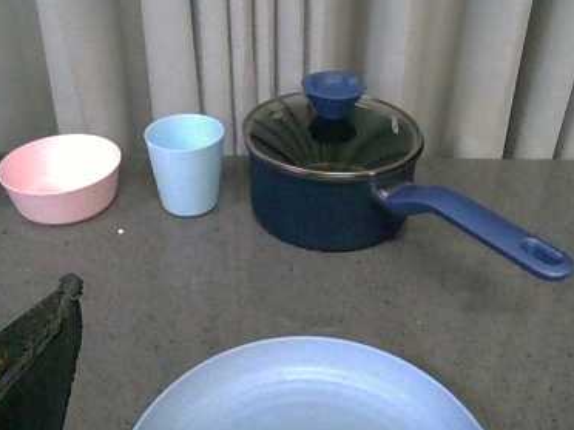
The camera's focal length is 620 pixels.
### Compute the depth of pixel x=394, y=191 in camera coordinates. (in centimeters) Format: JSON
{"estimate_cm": 51.0}

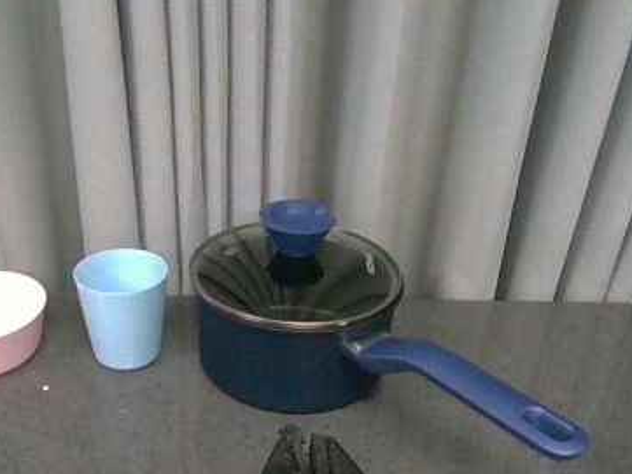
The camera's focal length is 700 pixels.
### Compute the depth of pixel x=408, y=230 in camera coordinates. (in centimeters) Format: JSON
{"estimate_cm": 71.7}

